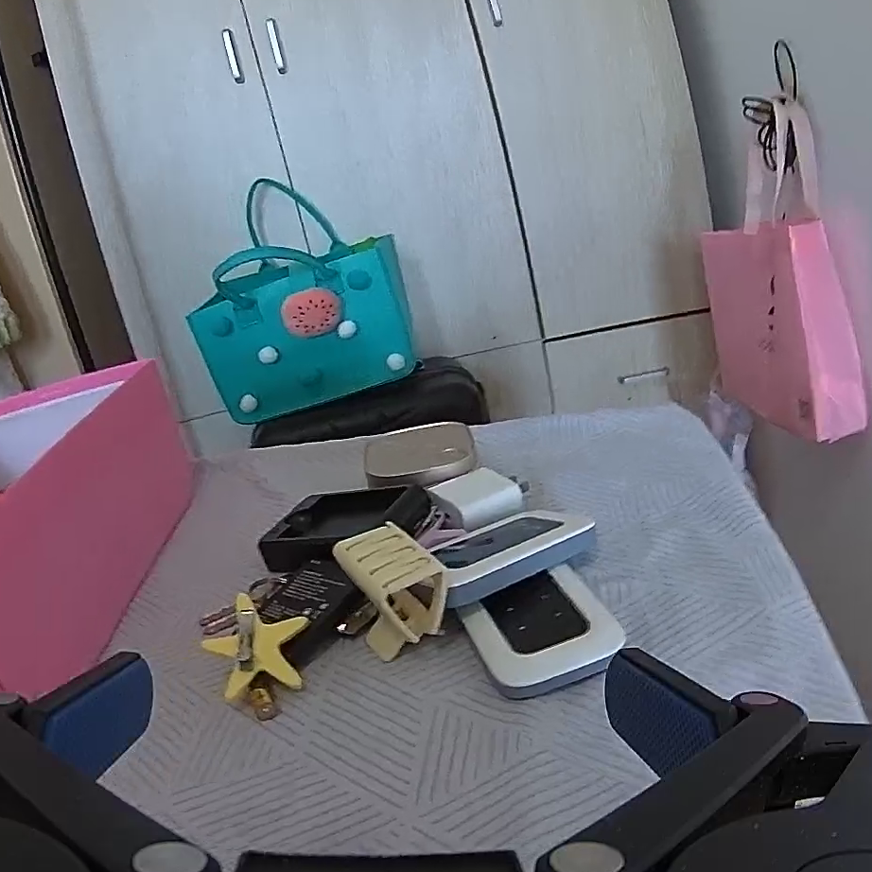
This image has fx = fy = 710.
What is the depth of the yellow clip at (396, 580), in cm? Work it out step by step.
Real span ≈ 5.6 cm
Edge pixels: (377, 528), (419, 641)
Span in pixels = √((419 − 377)² + (641 − 528)²) = 121 px
Depth = focal length × real span / span in pixels = 710 × 5.6 / 121 = 32.9 cm
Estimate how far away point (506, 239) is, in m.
1.112
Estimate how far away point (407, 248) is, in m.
1.121
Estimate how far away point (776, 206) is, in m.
0.770
